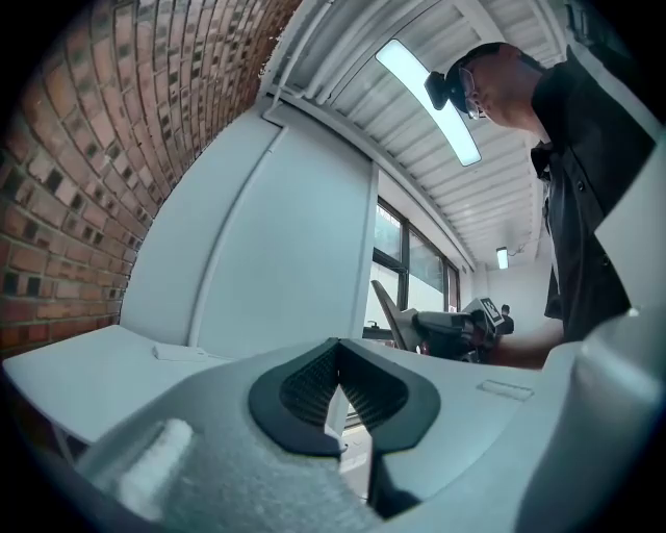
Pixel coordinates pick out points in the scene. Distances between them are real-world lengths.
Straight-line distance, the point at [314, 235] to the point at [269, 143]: 30 inches.
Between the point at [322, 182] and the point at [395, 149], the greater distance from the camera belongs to the point at [395, 149].
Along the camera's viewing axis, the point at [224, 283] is 26 inches out.
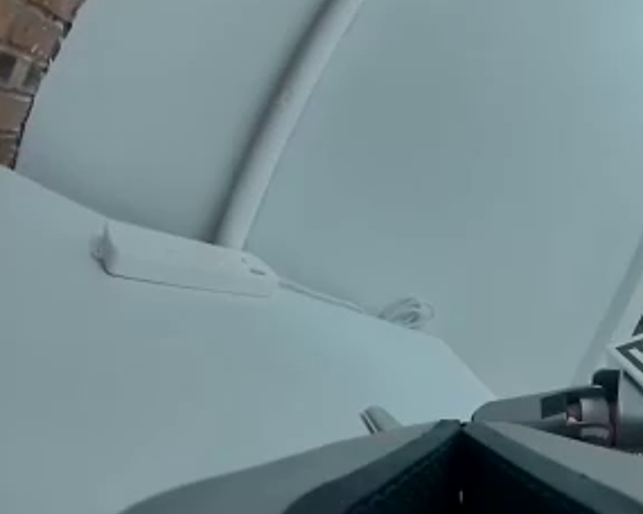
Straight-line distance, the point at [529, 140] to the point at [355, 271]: 16 inches.
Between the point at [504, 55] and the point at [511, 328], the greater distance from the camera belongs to the point at [511, 328].
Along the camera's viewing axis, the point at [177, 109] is 20 inches out.
